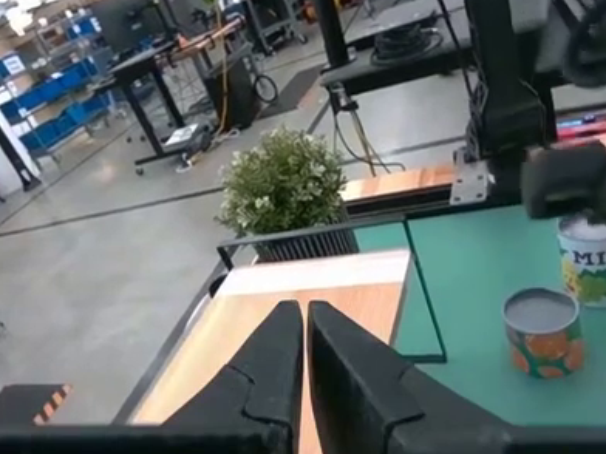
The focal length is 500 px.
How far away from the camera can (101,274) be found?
310.1cm

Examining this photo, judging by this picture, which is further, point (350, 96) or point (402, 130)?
point (402, 130)

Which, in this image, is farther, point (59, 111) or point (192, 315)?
point (59, 111)

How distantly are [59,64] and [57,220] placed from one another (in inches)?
72.41

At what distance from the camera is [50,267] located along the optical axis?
3.448 metres

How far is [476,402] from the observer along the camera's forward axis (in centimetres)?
48.1

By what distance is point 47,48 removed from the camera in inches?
197.45

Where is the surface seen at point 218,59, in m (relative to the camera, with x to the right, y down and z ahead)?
(-0.831, -1.641, 4.864)

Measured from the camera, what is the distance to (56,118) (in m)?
5.132

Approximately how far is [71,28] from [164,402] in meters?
5.624

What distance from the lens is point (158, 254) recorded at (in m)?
3.060

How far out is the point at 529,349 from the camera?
471mm

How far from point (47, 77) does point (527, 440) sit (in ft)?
19.351

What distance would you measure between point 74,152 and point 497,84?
19.698ft

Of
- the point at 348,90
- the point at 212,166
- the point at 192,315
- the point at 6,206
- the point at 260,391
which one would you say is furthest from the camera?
the point at 6,206

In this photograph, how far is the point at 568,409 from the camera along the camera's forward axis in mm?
446

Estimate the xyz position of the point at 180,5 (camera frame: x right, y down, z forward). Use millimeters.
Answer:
(-1213, -2181, 4847)

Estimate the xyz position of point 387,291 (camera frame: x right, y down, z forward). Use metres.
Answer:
(0.069, 0.054, 0.427)

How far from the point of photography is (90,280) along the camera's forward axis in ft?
10.040

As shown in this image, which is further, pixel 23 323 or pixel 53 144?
pixel 53 144

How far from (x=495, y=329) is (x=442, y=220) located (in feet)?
0.793

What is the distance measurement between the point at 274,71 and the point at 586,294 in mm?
5181

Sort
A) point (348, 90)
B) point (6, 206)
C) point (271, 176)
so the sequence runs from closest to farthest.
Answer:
1. point (271, 176)
2. point (348, 90)
3. point (6, 206)
